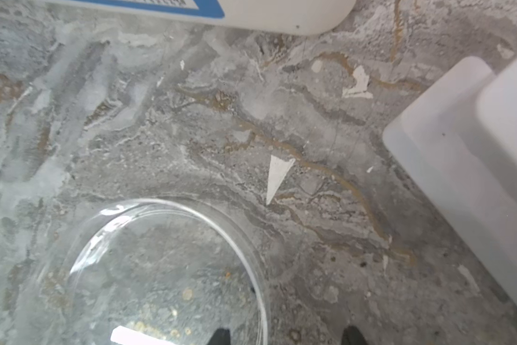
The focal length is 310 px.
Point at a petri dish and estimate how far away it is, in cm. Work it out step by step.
Location: (160, 272)
Edges: (61, 337), (265, 308)
Apparent span = √((265 - 61)² + (337 - 308)²) = 206 px
Real span ≈ 8.5 cm
Distance = focal length × real span / apparent span = 310 × 8.5 / 206 = 12.8 cm
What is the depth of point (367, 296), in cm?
12.1
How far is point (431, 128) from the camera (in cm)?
11.2
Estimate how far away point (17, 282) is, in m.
0.13
